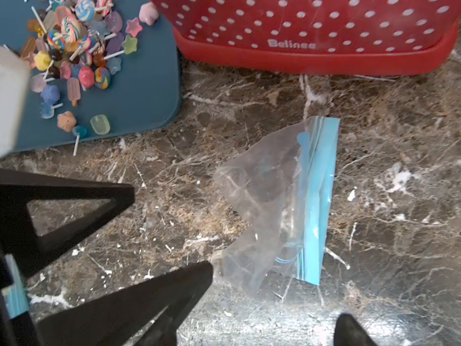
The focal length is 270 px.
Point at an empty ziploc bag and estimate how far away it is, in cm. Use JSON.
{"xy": [270, 205], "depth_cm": 29.3}
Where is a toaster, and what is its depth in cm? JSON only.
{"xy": [308, 4], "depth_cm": 18.6}
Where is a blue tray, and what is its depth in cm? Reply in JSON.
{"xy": [143, 107], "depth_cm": 33.1}
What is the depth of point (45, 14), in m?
0.365
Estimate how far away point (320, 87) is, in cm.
28.6
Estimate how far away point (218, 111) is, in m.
0.312
